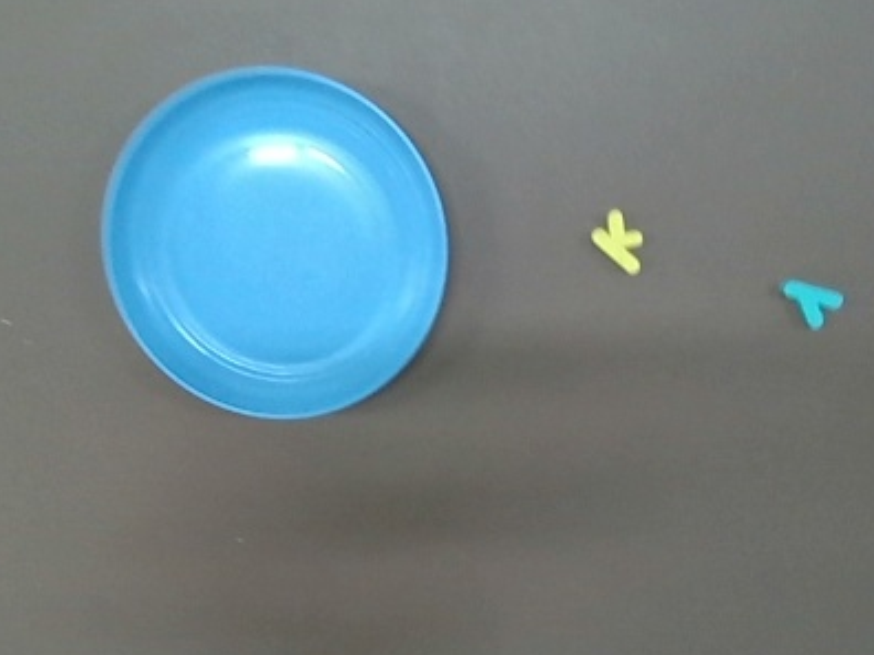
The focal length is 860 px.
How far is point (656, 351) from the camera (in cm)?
51.0
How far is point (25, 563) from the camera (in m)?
0.580
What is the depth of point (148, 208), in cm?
49.4
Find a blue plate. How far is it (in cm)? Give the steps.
Location: (274, 241)
Opposite edges: (275, 67), (275, 417)
Size in the image = 417 - 67 = 350 px
Real size: about 19.7 cm
Distance = focal length * real size / size in the image = 860 * 19.7 / 350 = 48.4 cm
